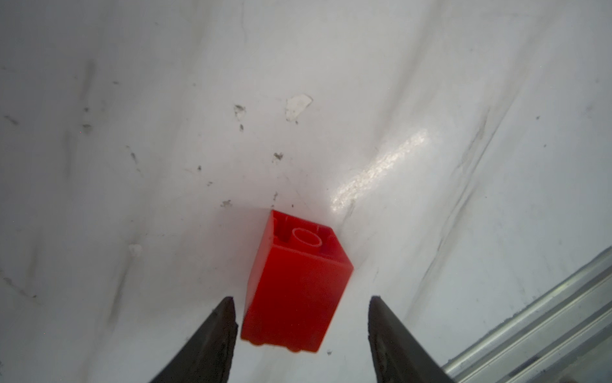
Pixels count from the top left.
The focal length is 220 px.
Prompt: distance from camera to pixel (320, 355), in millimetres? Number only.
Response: 129

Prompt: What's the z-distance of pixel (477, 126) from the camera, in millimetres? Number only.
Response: 107

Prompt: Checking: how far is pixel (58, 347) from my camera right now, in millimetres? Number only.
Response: 103

